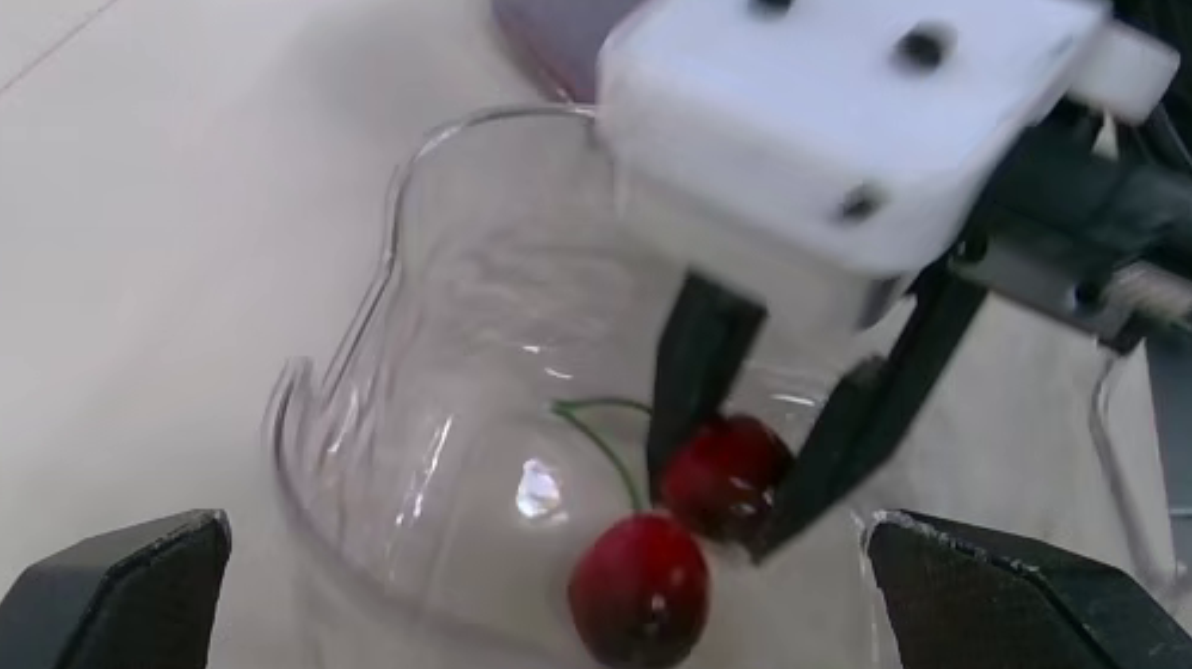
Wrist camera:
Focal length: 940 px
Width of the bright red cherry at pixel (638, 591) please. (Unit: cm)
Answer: 3 centimetres
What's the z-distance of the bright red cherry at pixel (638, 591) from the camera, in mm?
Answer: 190 millimetres
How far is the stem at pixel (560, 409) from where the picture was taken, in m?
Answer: 0.25 metres
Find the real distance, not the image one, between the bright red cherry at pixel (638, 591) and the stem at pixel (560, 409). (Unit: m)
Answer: 0.08 metres
